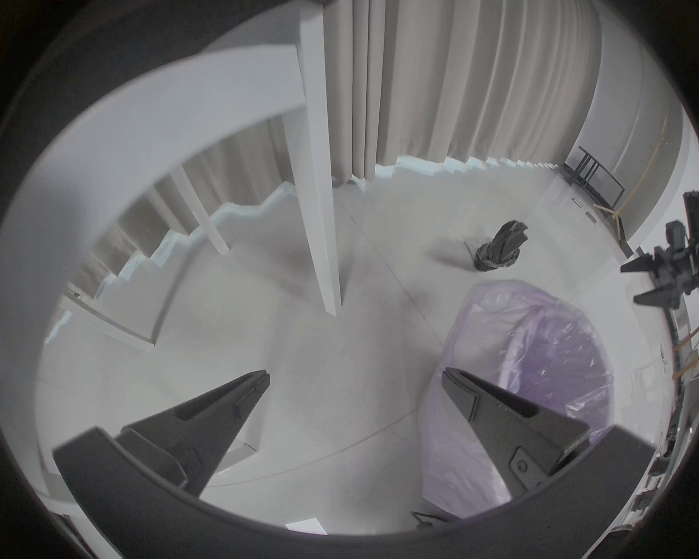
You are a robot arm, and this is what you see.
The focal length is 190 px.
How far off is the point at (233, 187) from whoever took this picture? 20.1 in
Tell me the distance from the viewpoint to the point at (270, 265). 18.4 in
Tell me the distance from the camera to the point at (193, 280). 17.2 in
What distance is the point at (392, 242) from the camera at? 20.1 in
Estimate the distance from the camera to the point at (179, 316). 15.0 in
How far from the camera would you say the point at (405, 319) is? 15.6 in
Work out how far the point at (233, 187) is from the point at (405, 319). 24.9 in
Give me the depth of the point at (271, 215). 22.4 in
